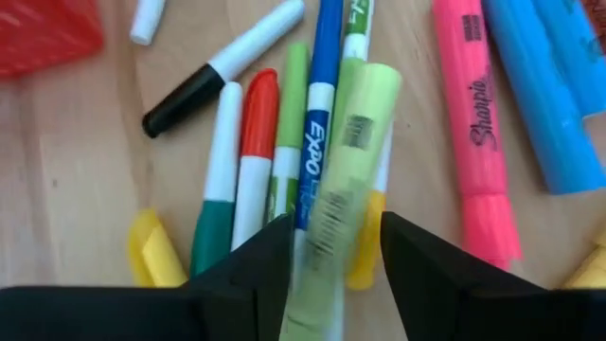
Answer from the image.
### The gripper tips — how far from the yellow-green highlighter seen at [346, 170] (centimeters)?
1.9 cm

